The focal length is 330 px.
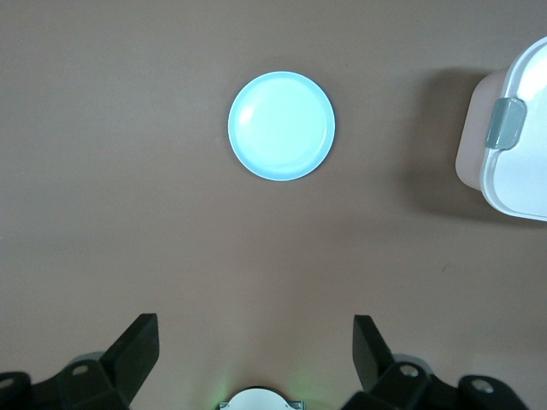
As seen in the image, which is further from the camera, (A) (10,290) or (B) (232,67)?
(A) (10,290)

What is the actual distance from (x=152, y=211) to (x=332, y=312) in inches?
16.06

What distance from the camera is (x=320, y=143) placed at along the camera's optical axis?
0.587 metres

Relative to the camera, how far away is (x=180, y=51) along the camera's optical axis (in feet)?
1.870

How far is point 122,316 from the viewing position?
2.267ft

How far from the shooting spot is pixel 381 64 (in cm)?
56.3

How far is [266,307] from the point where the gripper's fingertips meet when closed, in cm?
52.9

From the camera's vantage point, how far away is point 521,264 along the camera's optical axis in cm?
63.3

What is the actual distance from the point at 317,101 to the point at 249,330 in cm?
47.3

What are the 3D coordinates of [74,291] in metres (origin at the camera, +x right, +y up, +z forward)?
(-0.418, -0.173, 0.682)

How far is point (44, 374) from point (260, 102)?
754mm

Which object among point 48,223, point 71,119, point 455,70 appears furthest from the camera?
point 48,223

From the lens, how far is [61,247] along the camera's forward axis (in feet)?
2.168

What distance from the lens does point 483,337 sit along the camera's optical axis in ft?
2.203

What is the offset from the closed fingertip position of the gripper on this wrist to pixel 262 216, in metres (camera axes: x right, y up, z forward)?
(-0.015, 0.047, 0.467)

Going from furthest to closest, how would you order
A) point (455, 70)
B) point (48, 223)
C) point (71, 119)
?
point (48, 223)
point (71, 119)
point (455, 70)

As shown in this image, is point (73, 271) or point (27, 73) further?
point (73, 271)

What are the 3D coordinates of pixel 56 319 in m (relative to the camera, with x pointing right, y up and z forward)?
(-0.467, -0.237, 0.699)

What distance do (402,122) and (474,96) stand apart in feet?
0.382

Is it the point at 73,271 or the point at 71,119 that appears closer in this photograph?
the point at 71,119

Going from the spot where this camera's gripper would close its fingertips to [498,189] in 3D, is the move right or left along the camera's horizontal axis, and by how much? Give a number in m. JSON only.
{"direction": "right", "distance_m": 0.314}

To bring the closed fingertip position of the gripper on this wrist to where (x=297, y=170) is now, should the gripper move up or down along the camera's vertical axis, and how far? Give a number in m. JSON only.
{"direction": "up", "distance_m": 0.131}

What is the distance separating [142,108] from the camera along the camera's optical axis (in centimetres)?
59.4

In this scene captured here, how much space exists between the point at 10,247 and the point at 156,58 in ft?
1.582

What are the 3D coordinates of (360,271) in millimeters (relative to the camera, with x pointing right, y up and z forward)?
(165, -123, 649)

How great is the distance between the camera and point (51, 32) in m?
0.571
